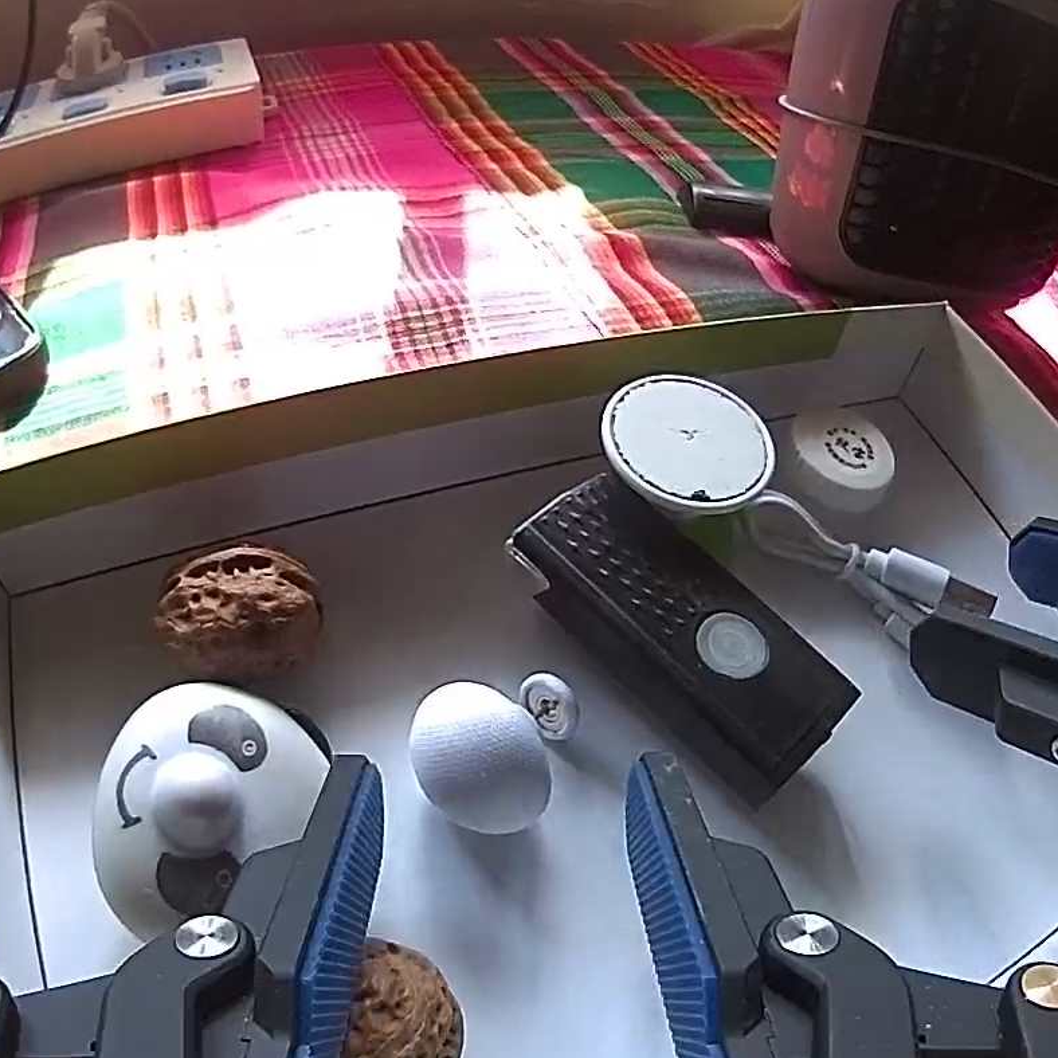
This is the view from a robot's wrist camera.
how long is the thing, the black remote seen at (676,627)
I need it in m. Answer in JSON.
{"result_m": 0.064}

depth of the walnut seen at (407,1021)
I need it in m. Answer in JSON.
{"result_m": 0.095}

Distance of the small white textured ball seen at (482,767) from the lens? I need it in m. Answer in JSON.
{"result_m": 0.122}

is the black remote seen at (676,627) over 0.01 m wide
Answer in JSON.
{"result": true}

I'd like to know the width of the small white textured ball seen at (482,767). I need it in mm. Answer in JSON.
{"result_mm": 21}

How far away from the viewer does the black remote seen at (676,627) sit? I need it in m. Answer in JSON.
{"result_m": 0.137}

